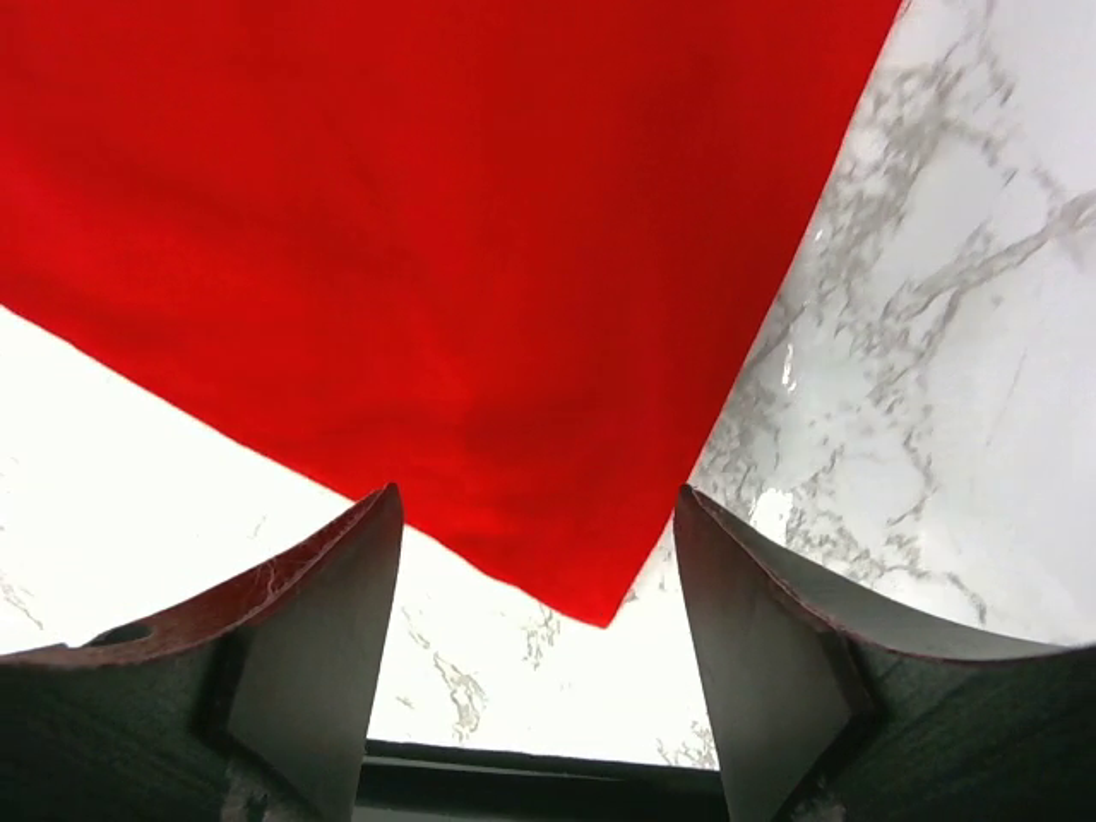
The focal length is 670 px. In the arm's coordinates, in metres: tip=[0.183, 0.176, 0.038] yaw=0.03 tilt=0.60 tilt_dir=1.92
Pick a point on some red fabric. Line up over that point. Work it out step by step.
Red fabric: pixel (458, 249)
Where the gripper would land: (560, 460)
Error right in the image ≈ -0.024 m
Error up in the image ≈ 0.055 m
Image right, in the arm's axes = (cos(yaw), sin(yaw)) = (cos(0.03), sin(0.03)) = (1.000, 0.030)
Image up, in the arm's axes = (-sin(yaw), cos(yaw)) = (-0.030, 1.000)
Move = error right × image right + error up × image up = -0.024 × (1.000, 0.030) + 0.055 × (-0.030, 1.000) = (-0.026, 0.054) m
Goal = tip + move = (0.183, 0.176) + (-0.026, 0.054) = (0.157, 0.230) m
Distance to move = √((-0.026)² + 0.054²) = 0.060 m
Already lined up (within 0.02 m)? 0.060 ≥ 0.02, so no
